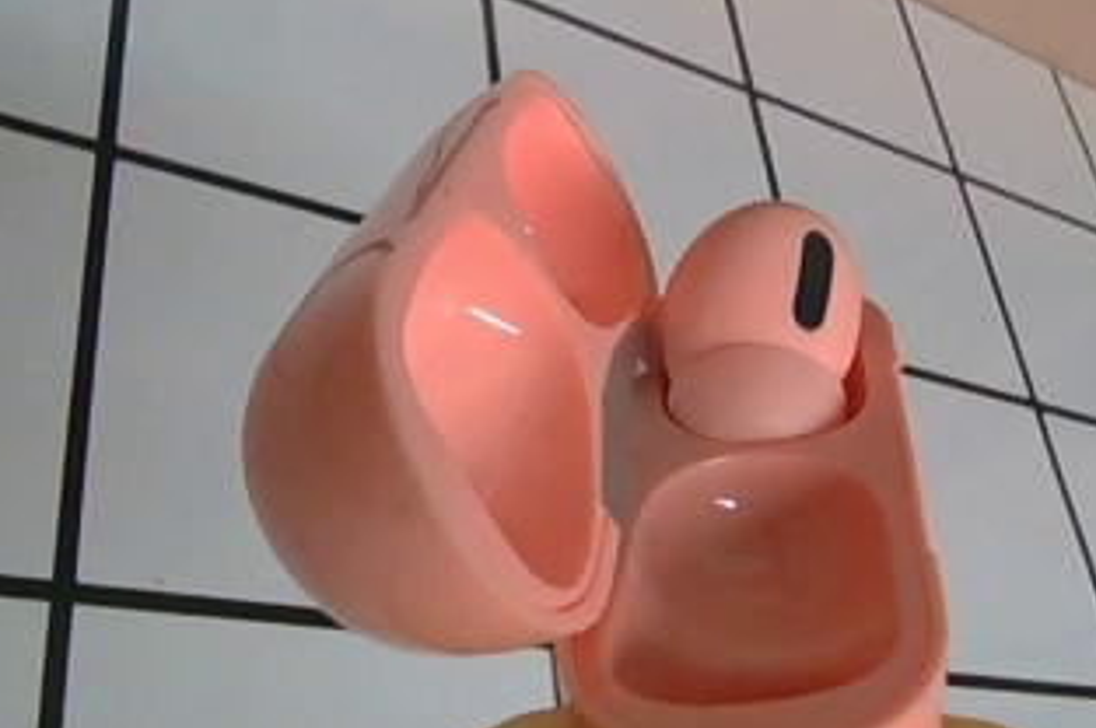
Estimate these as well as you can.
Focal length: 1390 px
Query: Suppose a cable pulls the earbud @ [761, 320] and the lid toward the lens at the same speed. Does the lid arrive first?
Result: yes
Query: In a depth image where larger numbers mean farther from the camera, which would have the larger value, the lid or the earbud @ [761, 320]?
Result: the earbud
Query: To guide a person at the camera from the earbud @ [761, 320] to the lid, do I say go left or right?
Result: left
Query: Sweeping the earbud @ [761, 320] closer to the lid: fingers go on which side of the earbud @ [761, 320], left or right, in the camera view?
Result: right
